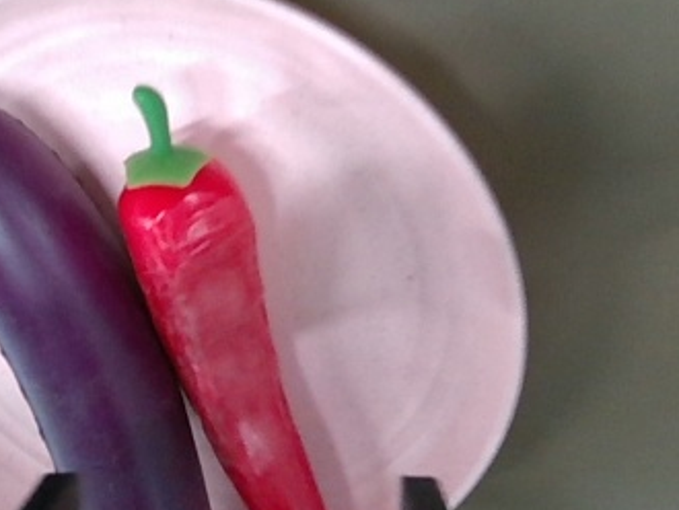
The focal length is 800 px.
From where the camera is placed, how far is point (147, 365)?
20.6 centimetres

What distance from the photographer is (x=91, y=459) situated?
20.3 cm

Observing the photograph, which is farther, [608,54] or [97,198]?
[97,198]

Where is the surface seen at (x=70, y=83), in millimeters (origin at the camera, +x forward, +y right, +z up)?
(202, -70, 45)

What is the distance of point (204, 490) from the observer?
0.23 metres

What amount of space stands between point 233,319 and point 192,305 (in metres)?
0.01

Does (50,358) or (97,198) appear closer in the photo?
(50,358)

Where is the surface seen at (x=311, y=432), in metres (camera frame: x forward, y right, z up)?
(0.250, -0.009, -0.055)

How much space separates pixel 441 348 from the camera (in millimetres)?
226

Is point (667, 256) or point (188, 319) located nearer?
point (188, 319)

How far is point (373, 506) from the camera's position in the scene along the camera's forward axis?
0.829 ft

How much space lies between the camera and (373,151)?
0.656ft

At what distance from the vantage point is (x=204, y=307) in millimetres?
198

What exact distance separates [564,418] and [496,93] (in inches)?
4.18

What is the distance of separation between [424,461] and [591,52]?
0.12m

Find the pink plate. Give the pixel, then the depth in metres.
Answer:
[406, 243], 0.214 metres

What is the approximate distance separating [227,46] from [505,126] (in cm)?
7.4

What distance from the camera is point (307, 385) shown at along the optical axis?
242 mm
